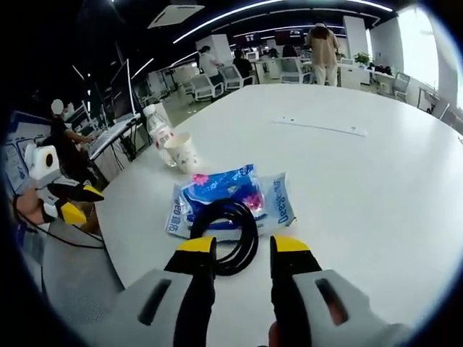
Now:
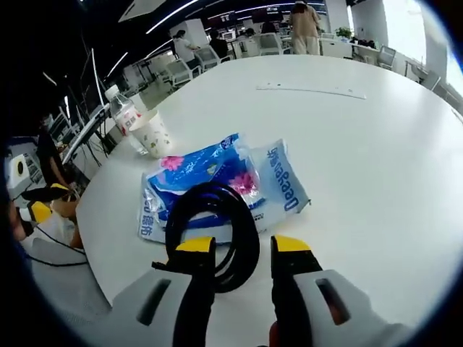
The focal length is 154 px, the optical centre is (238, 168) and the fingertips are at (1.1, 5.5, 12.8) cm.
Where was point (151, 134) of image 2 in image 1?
[183, 153]
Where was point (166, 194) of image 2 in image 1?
[195, 202]
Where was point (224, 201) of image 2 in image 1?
[238, 212]
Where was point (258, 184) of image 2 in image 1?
[263, 204]
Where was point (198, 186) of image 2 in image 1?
[220, 200]
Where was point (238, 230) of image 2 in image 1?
[245, 233]
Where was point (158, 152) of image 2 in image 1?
[187, 168]
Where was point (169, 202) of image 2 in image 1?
[196, 209]
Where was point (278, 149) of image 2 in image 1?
[281, 180]
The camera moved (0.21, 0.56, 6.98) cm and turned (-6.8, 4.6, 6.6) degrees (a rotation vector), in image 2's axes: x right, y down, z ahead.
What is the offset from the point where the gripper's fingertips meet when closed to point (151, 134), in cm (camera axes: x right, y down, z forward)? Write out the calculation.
Same point in image 1: (183, 153)
Lens distortion: too large to triangulate
Estimated depth: about 22.6 cm
Right of the camera: about -14.8 cm
Down from the camera: about -5.9 cm
From the fingertips = (right, down, depth) - fingertips = (-14.8, -5.9, 22.6) - (1.1, 5.5, 12.8) = (-15.9, -11.4, 9.8) cm
Is that point where the fingertips would close? no
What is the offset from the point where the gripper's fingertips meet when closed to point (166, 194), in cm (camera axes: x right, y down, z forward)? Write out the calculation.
Same point in image 1: (195, 202)
Lens distortion: too large to triangulate
Estimated depth: about 16.3 cm
Right of the camera: about -8.4 cm
Down from the camera: about 2.9 cm
From the fingertips = (right, down, depth) - fingertips = (-8.4, 2.9, 16.3) - (1.1, 5.5, 12.8) = (-9.5, -2.6, 3.5) cm
Is that point where the fingertips would close? no
